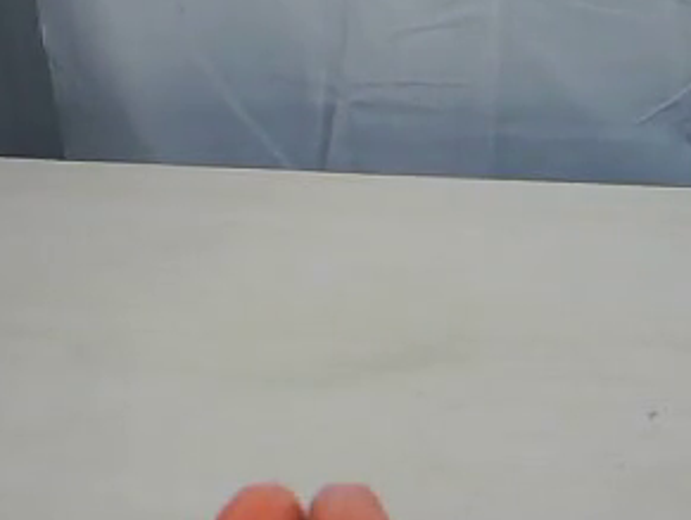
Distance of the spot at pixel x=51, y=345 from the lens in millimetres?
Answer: 528 mm.
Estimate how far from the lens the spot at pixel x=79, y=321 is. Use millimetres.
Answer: 547 mm.
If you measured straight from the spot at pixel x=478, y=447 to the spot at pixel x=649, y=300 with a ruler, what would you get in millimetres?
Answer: 148 mm.
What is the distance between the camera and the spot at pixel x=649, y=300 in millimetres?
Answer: 564 mm.
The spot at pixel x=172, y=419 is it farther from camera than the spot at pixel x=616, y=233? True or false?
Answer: False.
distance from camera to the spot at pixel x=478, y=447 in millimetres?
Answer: 462 mm.
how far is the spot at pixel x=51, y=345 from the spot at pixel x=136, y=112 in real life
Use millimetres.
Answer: 295 mm.
